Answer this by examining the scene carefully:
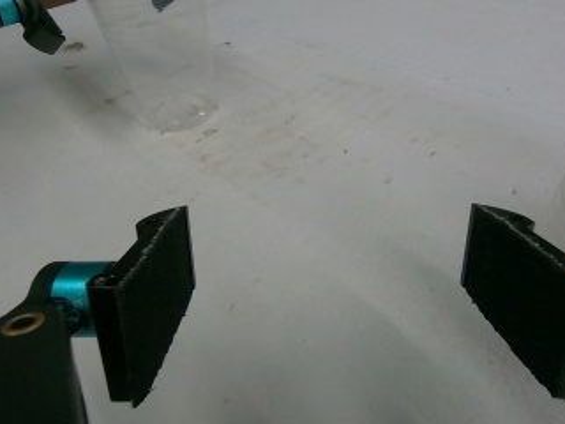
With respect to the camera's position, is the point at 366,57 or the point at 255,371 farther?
the point at 366,57

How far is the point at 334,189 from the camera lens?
18.2 cm

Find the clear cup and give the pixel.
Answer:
(165, 60)

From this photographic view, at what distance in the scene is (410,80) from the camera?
254 mm

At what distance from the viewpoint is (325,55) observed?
0.293 m

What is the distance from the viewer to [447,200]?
17.1 centimetres

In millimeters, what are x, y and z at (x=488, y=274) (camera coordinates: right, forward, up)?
(48, 89, -15)

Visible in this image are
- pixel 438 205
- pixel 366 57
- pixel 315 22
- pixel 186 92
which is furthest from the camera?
pixel 315 22

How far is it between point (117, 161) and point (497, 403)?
206mm

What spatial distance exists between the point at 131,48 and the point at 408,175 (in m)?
0.158

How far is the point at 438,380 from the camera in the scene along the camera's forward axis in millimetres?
116

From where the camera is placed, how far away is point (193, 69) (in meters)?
0.220

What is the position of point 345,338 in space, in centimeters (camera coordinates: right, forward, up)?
(2.1, 12.8, -4.2)

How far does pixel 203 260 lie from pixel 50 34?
145mm

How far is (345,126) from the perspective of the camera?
0.724 feet

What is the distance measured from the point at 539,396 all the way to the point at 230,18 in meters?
0.389

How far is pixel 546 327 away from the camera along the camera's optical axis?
0.229 ft

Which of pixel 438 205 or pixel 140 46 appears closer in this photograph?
pixel 438 205
